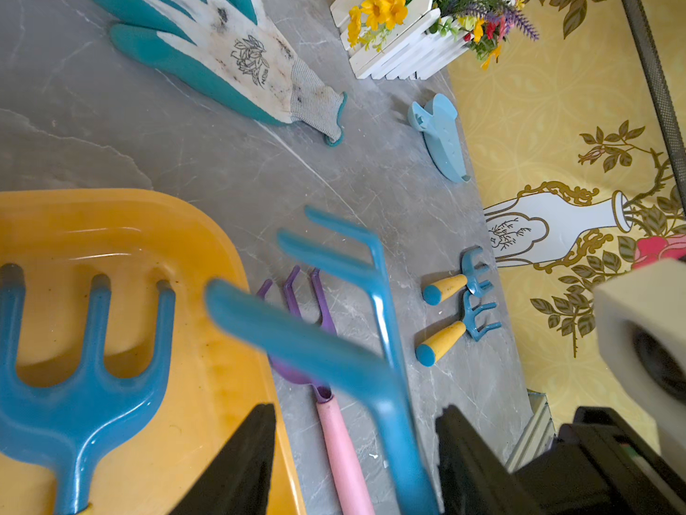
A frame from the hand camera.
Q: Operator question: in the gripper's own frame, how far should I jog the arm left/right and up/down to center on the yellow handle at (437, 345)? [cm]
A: 10.3 centimetres to the right / 18.1 centimetres down.
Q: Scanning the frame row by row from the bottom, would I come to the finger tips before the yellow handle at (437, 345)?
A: Yes.
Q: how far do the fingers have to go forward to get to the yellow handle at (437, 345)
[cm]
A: 22.0 centimetres.
